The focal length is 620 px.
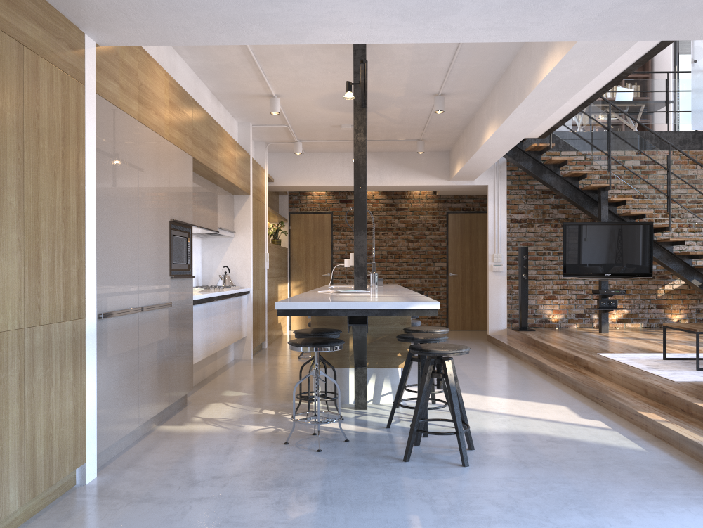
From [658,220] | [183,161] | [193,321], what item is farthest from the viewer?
[658,220]

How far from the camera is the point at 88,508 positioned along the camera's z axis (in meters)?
2.79

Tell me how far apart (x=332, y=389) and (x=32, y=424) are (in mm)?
2666

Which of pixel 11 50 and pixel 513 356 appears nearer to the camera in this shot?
pixel 11 50

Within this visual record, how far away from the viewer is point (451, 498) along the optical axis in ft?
9.47

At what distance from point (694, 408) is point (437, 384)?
5.88 feet

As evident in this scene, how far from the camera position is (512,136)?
20.8 feet

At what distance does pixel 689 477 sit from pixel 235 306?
4844 millimetres

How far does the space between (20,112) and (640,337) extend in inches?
301

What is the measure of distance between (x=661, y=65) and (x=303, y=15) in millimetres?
11535

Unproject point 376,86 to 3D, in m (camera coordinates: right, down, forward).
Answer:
(0.24, -1.73, 6.12)

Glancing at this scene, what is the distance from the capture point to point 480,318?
36.5 feet

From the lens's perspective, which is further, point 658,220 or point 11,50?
point 658,220

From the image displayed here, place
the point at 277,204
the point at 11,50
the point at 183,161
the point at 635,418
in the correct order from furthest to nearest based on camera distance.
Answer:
the point at 277,204 → the point at 183,161 → the point at 635,418 → the point at 11,50

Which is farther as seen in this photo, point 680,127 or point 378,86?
point 680,127

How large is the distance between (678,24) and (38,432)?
3.49 m

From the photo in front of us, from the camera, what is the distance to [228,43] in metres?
3.27

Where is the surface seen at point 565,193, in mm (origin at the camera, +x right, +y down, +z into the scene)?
(3062, -1004, 8904)

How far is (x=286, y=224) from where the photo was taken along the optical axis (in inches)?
437

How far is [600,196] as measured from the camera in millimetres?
8559

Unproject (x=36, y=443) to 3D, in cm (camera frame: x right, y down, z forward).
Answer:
(-134, 76, 264)

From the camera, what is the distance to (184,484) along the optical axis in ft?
10.2

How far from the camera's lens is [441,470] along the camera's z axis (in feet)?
10.8
